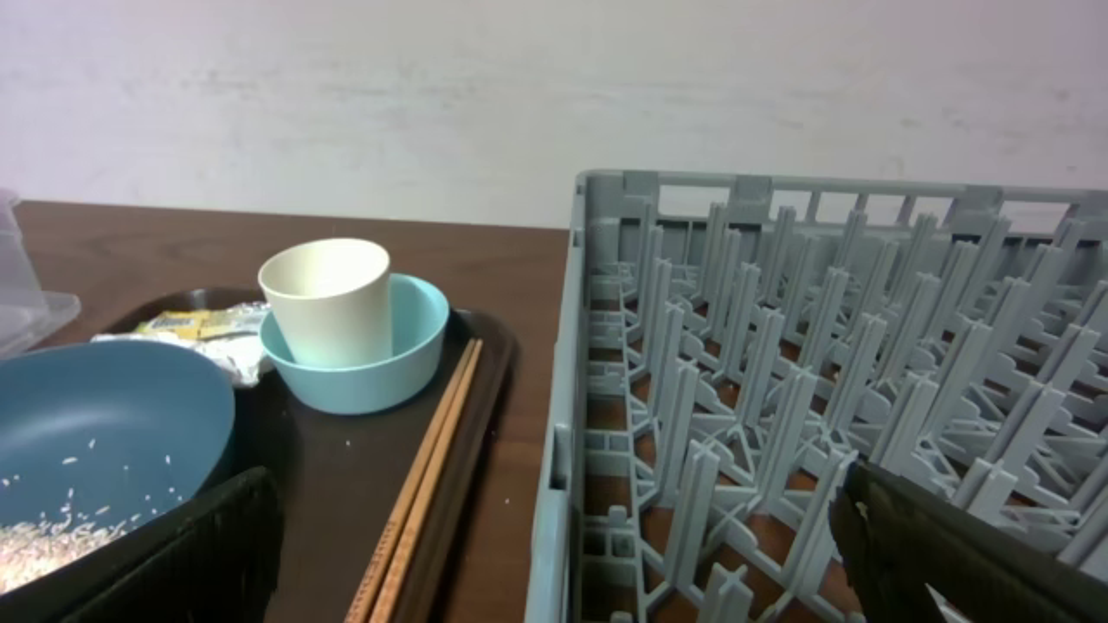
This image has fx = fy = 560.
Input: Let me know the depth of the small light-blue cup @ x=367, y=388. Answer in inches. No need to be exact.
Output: 13 in
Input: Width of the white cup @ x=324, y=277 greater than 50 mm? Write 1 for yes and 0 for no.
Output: 1
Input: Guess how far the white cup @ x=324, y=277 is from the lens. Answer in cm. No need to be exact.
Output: 36 cm
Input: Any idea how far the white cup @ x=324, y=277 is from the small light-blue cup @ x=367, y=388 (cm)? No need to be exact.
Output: 8 cm
